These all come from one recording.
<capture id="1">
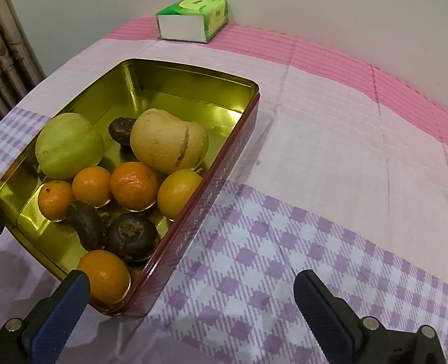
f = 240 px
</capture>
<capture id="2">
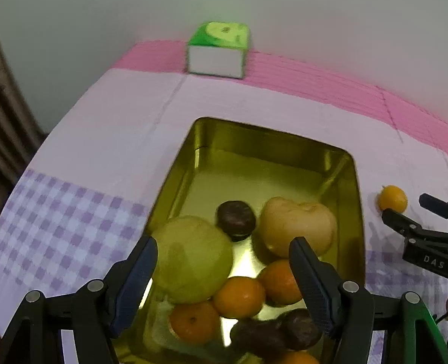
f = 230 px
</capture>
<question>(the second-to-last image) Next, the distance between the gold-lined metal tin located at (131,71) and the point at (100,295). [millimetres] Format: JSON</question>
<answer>{"result_mm": 262}</answer>
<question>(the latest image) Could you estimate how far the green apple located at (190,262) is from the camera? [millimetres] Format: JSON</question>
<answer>{"result_mm": 140}</answer>
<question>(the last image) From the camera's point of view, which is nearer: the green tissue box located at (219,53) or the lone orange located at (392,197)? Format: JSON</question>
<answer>{"result": "lone orange"}</answer>
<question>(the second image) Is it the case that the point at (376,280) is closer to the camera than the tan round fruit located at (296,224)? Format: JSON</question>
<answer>{"result": false}</answer>
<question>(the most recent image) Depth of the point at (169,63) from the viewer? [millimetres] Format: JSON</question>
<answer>{"result_mm": 385}</answer>
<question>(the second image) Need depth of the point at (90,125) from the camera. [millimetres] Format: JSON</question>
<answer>{"result_mm": 284}</answer>
